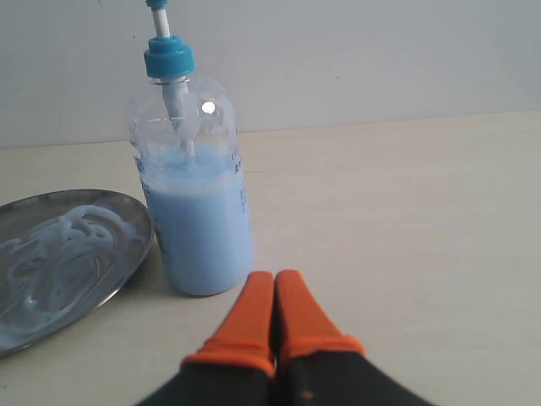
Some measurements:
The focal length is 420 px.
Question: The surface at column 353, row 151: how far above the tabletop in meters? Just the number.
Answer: 0.000

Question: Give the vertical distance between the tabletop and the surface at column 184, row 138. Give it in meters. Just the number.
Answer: 0.153

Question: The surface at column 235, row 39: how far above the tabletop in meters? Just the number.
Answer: 0.147

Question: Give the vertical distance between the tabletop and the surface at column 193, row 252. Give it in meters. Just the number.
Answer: 0.054

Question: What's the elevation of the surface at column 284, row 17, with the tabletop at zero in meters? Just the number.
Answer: 0.170

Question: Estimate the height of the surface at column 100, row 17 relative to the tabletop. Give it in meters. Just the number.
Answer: 0.191

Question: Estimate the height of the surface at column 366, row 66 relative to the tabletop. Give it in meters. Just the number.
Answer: 0.091

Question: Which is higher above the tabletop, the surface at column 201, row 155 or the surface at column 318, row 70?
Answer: surface at column 201, row 155

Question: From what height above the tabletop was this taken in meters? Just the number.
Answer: 0.279

